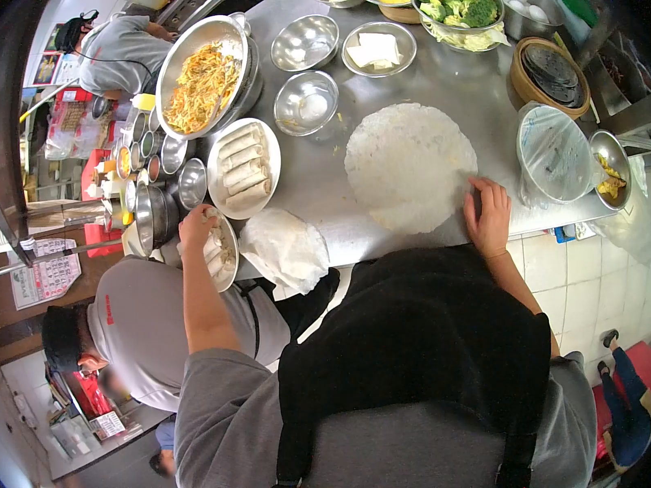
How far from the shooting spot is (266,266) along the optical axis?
24.41 inches

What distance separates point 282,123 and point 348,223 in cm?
26.3

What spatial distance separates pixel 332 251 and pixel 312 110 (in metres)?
0.32

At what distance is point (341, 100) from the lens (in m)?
0.48

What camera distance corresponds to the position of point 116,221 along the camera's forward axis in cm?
101.5

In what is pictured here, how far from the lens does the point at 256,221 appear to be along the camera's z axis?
611 millimetres

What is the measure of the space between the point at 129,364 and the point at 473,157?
33.67 inches

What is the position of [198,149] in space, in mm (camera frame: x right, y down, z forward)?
(-399, -307, 685)

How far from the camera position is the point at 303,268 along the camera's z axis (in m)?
0.58

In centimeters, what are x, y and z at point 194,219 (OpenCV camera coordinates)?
(-30.5, -5.9, 53.1)

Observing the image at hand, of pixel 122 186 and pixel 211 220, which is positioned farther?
pixel 122 186

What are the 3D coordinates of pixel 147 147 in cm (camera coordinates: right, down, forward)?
(-61.5, -34.7, 66.9)

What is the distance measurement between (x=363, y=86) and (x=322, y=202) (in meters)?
0.27

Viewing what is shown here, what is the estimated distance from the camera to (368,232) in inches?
19.94

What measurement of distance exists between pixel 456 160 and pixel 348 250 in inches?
11.45

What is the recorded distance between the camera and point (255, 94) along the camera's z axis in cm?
53.6

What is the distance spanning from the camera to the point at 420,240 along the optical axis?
0.46 metres

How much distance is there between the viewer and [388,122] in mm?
444

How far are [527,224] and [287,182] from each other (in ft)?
1.71
